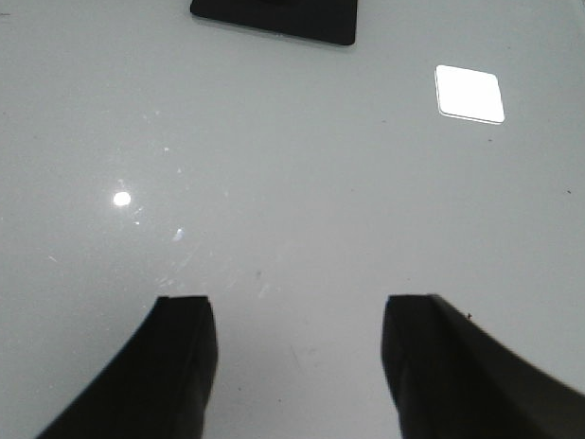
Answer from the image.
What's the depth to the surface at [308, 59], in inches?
roughly 17.4 in
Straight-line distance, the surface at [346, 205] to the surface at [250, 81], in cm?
roughly 14.8 cm
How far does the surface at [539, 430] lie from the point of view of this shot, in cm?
roughly 6.7 cm
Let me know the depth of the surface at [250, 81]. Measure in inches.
roughly 16.4 in
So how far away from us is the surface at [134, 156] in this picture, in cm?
roughly 35.7 cm
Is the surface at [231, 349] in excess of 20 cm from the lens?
yes
